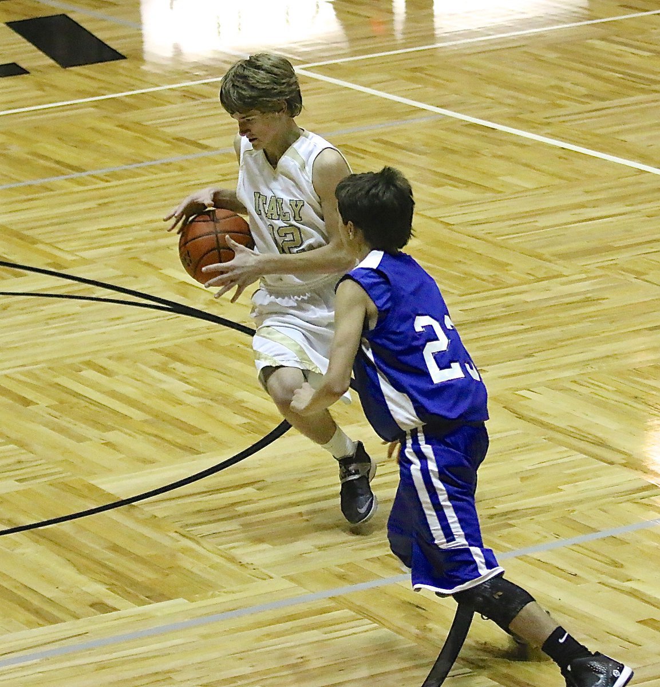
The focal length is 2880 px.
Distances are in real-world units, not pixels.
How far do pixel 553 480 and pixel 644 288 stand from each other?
305 centimetres

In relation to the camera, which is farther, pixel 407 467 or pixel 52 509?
pixel 52 509

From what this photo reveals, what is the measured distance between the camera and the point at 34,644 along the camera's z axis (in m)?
6.75

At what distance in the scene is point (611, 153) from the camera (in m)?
14.5

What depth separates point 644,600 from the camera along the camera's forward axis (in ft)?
22.4

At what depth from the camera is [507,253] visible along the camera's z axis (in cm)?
1200

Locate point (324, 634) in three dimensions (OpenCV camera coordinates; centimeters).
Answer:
(-1, 68, 670)

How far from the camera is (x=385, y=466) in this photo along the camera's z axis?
337 inches

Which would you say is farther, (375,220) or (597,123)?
(597,123)

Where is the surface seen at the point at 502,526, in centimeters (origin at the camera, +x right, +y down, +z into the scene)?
(46, 49, 768)

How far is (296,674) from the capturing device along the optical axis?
6.38 m

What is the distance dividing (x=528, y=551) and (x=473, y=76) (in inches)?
419

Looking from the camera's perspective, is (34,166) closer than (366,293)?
No

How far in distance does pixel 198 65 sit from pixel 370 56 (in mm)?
1145

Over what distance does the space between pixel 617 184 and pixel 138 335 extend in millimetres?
3578

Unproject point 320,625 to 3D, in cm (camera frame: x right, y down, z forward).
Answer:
(-2, 66, 678)

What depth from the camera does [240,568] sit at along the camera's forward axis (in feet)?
24.4

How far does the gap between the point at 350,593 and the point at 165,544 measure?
800 millimetres

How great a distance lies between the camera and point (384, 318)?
6160 mm

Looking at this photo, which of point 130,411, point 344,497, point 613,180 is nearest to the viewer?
point 344,497

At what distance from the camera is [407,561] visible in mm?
6336

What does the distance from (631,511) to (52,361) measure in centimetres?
313

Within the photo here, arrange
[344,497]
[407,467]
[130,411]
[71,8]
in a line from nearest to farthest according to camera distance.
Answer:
[407,467] < [344,497] < [130,411] < [71,8]
